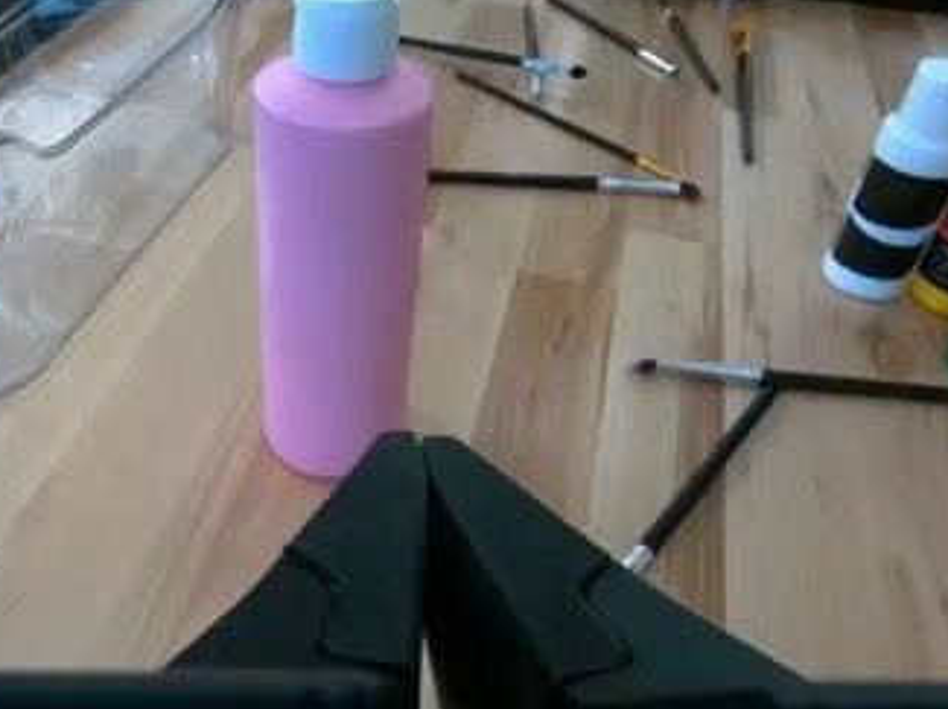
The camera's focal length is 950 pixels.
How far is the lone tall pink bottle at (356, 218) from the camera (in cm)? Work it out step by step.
True size: about 4.6 cm
Edge pixels: (258, 222), (421, 217)
Size in the image = sqrt((421 - 258)^2 + (222 - 217)^2) = 163 px
Depth = focal length * true size / size in the image = 950 * 4.6 / 163 = 26.8 cm
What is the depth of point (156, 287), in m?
0.405
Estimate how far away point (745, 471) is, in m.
0.330
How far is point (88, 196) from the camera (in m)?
0.456
